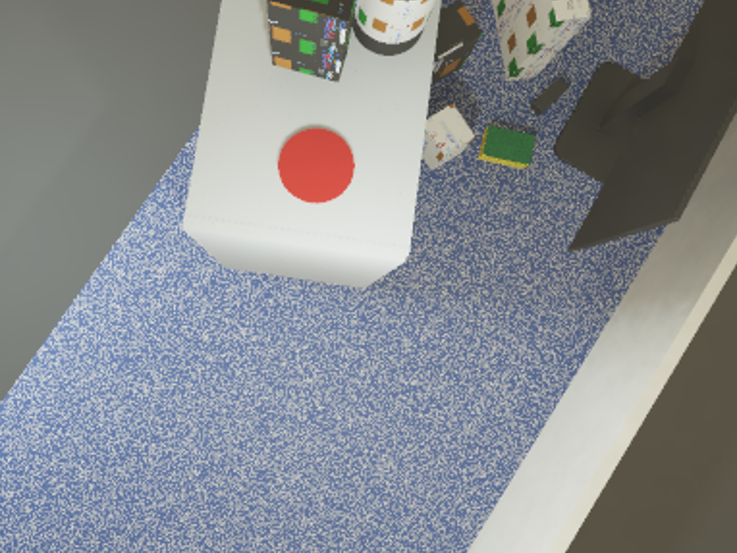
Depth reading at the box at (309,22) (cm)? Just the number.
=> 75
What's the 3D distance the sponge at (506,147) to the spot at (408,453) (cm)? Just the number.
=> 59
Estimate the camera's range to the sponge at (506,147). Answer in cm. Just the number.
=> 144
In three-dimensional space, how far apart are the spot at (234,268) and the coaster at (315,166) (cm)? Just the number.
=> 56
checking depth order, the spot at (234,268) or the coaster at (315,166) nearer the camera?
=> coaster at (315,166)
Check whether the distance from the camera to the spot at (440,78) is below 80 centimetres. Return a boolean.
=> False
